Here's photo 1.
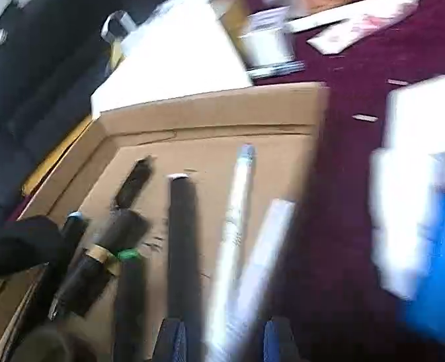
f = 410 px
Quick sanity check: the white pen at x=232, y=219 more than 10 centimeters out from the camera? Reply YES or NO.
YES.
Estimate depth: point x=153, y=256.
23.8 centimeters.
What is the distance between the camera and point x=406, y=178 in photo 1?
17.0 centimeters.
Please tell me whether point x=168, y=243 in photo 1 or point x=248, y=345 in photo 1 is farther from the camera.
Point x=168, y=243 in photo 1.
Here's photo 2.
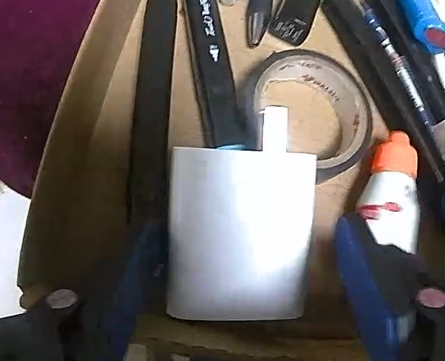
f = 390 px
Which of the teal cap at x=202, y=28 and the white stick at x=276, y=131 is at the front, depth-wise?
The white stick.
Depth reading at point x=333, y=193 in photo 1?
22.2 centimeters.
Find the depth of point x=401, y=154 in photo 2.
15.4 centimeters.
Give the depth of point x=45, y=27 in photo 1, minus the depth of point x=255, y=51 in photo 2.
96.1 centimeters.
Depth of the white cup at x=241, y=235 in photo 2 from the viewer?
11.5 centimeters.
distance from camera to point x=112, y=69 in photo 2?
15.5 centimeters.
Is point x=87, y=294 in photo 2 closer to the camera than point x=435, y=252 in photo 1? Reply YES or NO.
YES.
